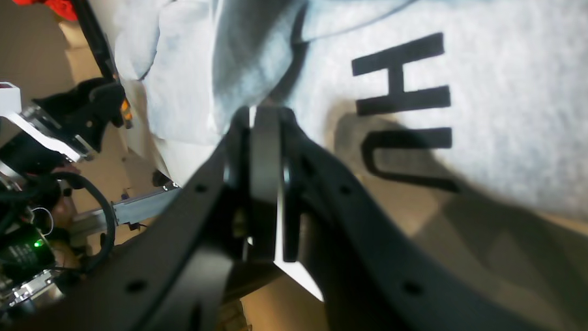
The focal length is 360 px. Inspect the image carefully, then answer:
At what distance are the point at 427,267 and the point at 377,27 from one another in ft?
0.277

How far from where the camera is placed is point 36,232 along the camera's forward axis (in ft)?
1.320

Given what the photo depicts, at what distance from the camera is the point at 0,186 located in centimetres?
38.7

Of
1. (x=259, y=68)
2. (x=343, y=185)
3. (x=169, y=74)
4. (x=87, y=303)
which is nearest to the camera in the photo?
(x=87, y=303)

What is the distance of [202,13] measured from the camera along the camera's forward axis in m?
0.238

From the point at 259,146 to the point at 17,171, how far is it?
438 mm

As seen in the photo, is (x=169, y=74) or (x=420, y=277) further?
(x=169, y=74)

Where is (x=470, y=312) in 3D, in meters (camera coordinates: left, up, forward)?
(-0.027, -0.022, 0.056)

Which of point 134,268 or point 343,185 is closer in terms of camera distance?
point 134,268

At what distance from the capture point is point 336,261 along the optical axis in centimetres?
7.7

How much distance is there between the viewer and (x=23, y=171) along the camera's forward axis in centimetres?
40.2

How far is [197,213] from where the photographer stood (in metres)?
0.075

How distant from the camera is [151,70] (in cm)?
42.4

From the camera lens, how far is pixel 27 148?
1.324 feet

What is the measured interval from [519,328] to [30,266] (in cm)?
47.8

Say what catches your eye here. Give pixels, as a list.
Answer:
- cloth (219, 55)

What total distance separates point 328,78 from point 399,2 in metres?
0.044

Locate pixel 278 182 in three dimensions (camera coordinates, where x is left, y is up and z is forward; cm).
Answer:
(0.4, -0.4, 9.2)
